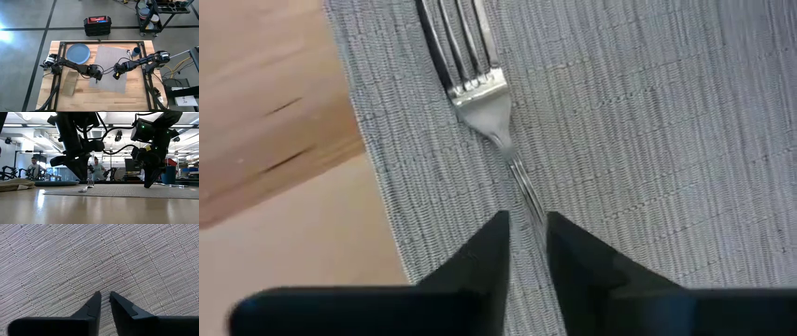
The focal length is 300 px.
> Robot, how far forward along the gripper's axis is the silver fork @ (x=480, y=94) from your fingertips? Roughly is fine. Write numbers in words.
thirty-eight millimetres
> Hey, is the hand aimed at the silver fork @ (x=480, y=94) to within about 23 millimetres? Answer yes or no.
no
